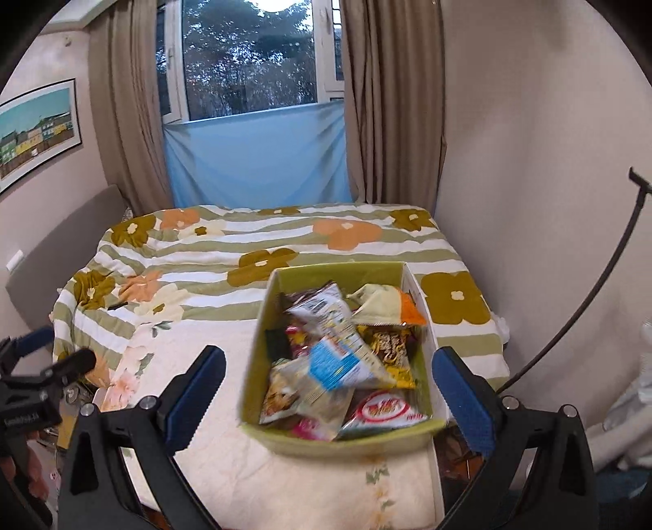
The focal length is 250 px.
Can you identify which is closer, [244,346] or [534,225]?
[244,346]

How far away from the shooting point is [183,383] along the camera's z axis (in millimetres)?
79

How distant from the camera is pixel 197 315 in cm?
80.1

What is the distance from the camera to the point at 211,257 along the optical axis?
1032 millimetres

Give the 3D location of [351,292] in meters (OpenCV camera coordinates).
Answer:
(0.048, 0.028, 0.499)

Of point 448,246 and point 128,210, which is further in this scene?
point 128,210

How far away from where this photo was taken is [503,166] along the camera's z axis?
0.721 metres

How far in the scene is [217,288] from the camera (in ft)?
2.963

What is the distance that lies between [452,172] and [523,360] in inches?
39.64

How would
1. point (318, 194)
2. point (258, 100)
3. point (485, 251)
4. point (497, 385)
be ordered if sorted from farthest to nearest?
point (318, 194)
point (258, 100)
point (485, 251)
point (497, 385)

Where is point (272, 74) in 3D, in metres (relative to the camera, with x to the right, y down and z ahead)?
(-0.331, -1.232, 1.111)

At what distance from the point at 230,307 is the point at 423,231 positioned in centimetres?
90.6

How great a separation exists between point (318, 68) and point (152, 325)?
1.531m

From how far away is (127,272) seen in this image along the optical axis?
37.47 inches

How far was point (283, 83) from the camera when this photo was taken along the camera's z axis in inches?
45.48

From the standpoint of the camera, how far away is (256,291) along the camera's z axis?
33.89 inches

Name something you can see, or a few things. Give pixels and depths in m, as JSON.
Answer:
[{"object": "cream-clothed table", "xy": [253, 481], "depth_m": 0.275}, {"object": "green cardboard box", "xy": [338, 444], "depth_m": 0.224}]

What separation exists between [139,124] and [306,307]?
1602 millimetres
